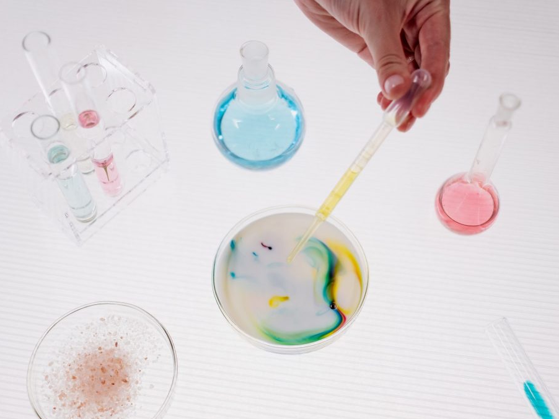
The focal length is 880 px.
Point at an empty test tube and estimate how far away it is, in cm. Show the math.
Location: (54, 92)
Edge pixels: (30, 33), (87, 172)
Span in pixels = sqrt((87 - 30)^2 + (172 - 33)^2) = 150 px
Physical span ≈ 9.0 cm
Distance from the camera = focal length * physical span / span in pixels = 880 * 9.0 / 150 = 52.8 cm
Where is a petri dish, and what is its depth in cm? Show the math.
Location: (291, 287)
Edge pixels: (214, 264), (365, 295)
Span in pixels = sqrt((365 - 214)^2 + (295 - 264)^2) = 154 px
Physical span ≈ 9.3 cm
Distance from the camera = focal length * physical span / span in pixels = 880 * 9.3 / 154 = 53.1 cm
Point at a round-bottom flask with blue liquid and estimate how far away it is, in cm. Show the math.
Location: (258, 115)
Edge pixels: (253, 41), (261, 168)
Span in pixels = sqrt((261 - 253)^2 + (168 - 41)^2) = 127 px
Physical span ≈ 8.2 cm
Distance from the camera = focal length * physical span / span in pixels = 880 * 8.2 / 127 = 56.8 cm
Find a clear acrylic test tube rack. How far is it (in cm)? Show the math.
Location: (119, 131)
Edge pixels: (35, 201), (152, 87)
Span in pixels = sqrt((152 - 35)^2 + (201 - 87)^2) = 163 px
Physical span ≈ 10.2 cm
Distance from the camera = focal length * physical span / span in pixels = 880 * 10.2 / 163 = 55.1 cm
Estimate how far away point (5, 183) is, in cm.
57.5
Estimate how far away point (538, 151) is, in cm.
59.0
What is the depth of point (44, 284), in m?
0.55
